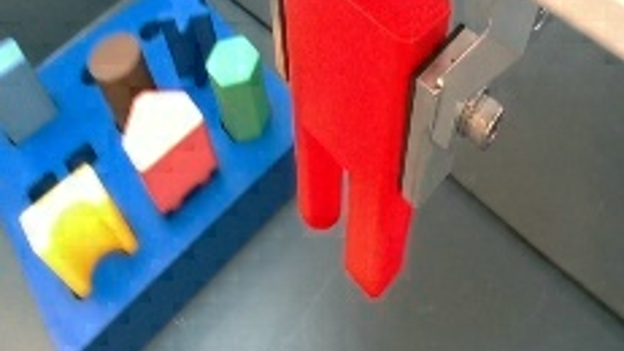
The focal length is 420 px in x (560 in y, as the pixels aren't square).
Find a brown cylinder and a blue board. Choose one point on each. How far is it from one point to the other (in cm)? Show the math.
Brown cylinder: at (120, 68), depth: about 32.5 cm
Blue board: at (133, 295), depth: about 30.0 cm
Difference in the image plane: about 13.0 cm
Depth difference = 32.5 - 30.0 = 2.5 cm
Straight-line distance = sqrt(difference in the image plane^2 + depth difference^2) = sqrt(13.0^2 + 2.5^2) = 13.2 cm
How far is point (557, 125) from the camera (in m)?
0.334
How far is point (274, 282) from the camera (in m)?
0.356
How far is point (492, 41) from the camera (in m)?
0.098
